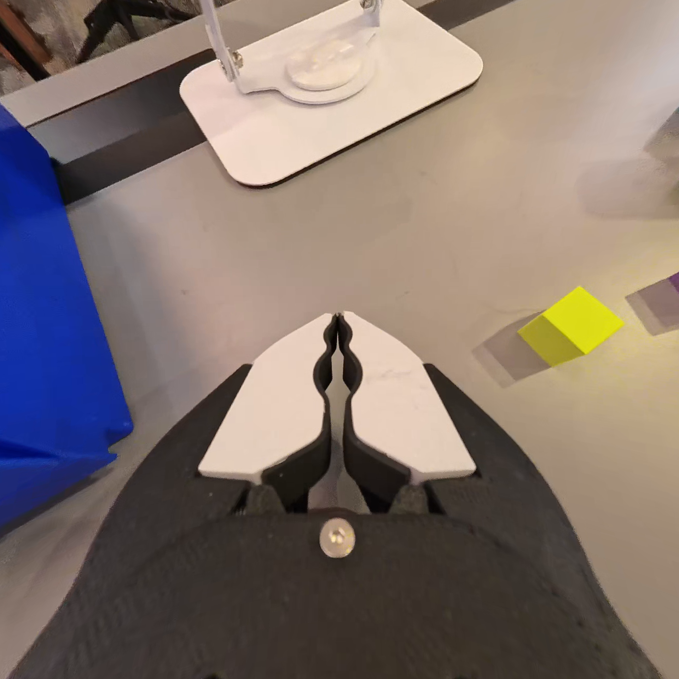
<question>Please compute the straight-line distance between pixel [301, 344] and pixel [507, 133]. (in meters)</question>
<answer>0.232 m</answer>
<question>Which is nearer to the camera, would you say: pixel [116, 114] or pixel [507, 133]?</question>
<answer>pixel [507, 133]</answer>
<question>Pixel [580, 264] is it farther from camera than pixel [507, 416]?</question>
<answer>yes</answer>
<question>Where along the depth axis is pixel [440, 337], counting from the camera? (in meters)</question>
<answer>0.163 m</answer>
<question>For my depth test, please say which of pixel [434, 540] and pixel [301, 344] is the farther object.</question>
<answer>pixel [301, 344]</answer>
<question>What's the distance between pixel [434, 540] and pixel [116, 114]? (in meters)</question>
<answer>0.380 m</answer>
